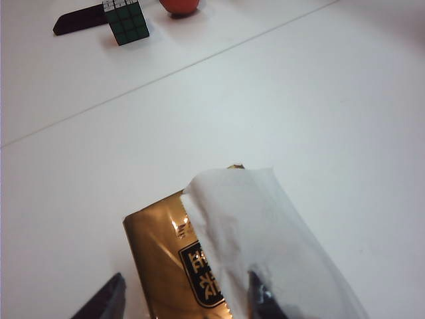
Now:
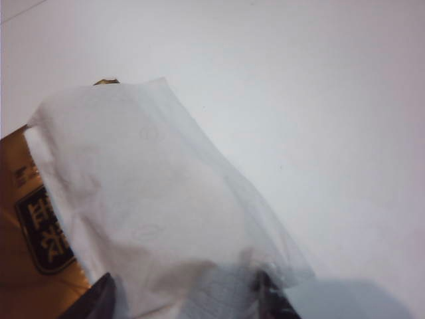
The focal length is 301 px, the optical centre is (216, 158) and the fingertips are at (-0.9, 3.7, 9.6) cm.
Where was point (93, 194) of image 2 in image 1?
[235, 254]
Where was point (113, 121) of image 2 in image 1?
[244, 201]
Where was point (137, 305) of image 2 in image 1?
out of view
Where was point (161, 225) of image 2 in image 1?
[283, 289]
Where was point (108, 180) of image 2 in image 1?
[245, 246]
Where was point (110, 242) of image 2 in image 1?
[248, 294]
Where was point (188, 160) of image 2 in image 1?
[298, 240]
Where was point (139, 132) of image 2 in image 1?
[262, 211]
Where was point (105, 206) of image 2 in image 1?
[244, 265]
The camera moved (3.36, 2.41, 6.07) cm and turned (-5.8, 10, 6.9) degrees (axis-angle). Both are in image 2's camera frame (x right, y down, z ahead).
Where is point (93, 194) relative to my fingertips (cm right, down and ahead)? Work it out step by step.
In image 1: (235, 254)
Lens distortion: small
Corrected for the turn = (235, 254) rotated by (5.8, -10, -6.9) degrees = (192, 222)
Shift in x = 192 − 93 = 99 px
Pixels from centre = 192 − 216 = -24 px
Depth = (focal length × move right − pixels from centre × move ahead) / shift = (301 × 3.36 − (-24) × 6.07) / 99 = (1011.36 − (-145.68)) / 99 = 1157.04 / 99 = 11.7 cm
Right of the camera = (x − centre x) × depth / focal length = (93 − 216) × 11.7 / 301 = -4.8 cm
Down from the camera = (y − centre y) × depth / focal length = (194 − 158) × 11.7 / 301 = 1.4 cm
Offset = (right, down, depth) − fingertips = (-4.8, 1.4, 11.7) − (-0.9, 3.7, 9.6) = (-3.9, -2.3, 2.1) cm
Between the fingers? no
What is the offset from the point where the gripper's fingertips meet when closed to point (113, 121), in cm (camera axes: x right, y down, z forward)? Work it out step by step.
In image 1: (244, 201)
Lens distortion: small
Corrected for the turn = (244, 201) rotated by (5.8, -10, -6.9) degrees = (194, 170)
Shift in x = 194 − 113 = 81 px
Pixels from centre = 194 − 216 = -22 px
Depth = (focal length × move right − pixels from centre × move ahead) / shift = (301 × 3.36 − (-22) × 6.07) / 81 = (1011.36 − (-133.54)) / 81 = 1144.9 / 81 = 14.1 cm
Right of the camera = (x − centre x) × depth / focal length = (113 − 216) × 14.1 / 301 = -4.8 cm
Down from the camera = (y − centre y) × depth / focal length = (121 − 158) × 14.1 / 301 = -1.7 cm
Offset = (right, down, depth) − fingertips = (-4.8, -1.7, 14.1) − (-0.9, 3.7, 9.6) = (-3.9, -5.4, 4.5) cm
Between the fingers? no
